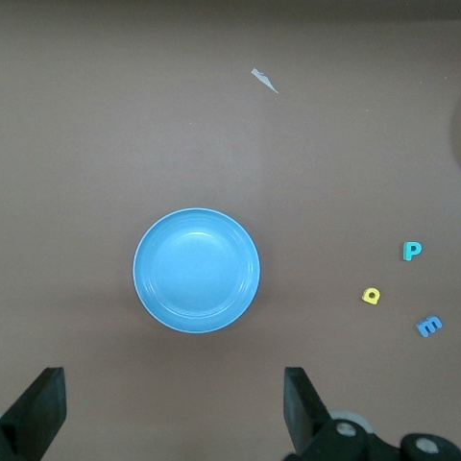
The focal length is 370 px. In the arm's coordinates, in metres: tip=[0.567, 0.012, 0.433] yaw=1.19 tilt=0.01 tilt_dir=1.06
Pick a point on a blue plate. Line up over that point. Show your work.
Blue plate: pixel (197, 263)
Going straight down, the gripper lands at: (190, 249)
Gap right in the picture ≈ 0.011 m
Gap up in the picture ≈ -0.022 m
Picture right, in the arm's axes = (cos(yaw), sin(yaw)) = (cos(1.19), sin(1.19)) = (0.372, 0.928)
Picture up, in the arm's axes = (-sin(yaw), cos(yaw)) = (-0.928, 0.372)
Move = gap right × picture right + gap up × picture up = 0.011 × (0.372, 0.928) + (-0.022) × (-0.928, 0.372) = (0.025, 0.002) m
Target = tip + move = (0.567, 0.012) + (0.025, 0.002) = (0.592, 0.014) m
Distance to move = √(0.025² + 0.002²) = 0.025 m
Lined up to begin with (within 0.02 m)? 0.025 ≥ 0.02, so no
